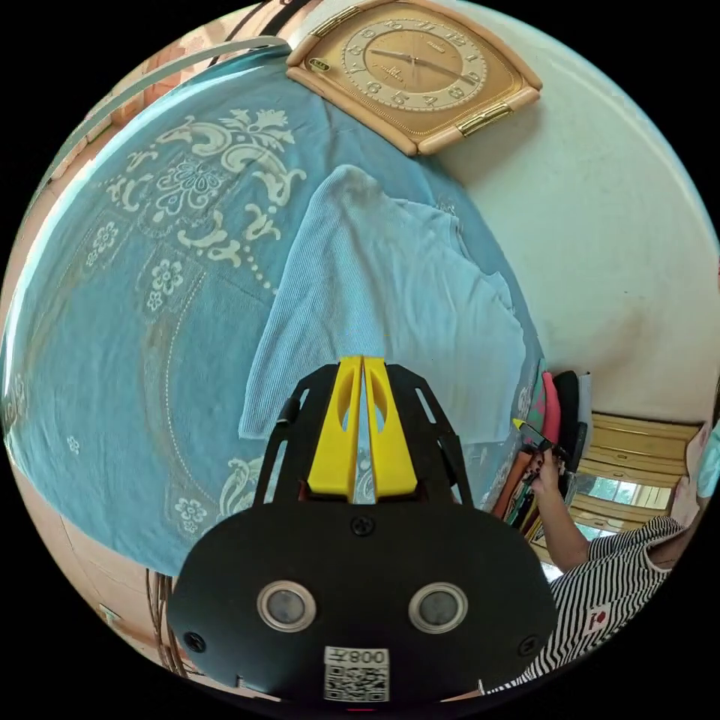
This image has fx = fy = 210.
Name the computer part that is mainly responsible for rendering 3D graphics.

The graphics processor (GPU)

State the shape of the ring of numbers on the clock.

Round, like a circle

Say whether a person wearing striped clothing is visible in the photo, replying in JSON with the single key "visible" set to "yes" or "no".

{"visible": "yes"}

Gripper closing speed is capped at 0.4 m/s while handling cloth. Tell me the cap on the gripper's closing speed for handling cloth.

The gripper's closing speed is capped at 0.4 m/s.

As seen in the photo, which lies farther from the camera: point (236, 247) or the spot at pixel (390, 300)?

spot at pixel (390, 300)

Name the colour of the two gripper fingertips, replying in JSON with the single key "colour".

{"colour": "yellow"}

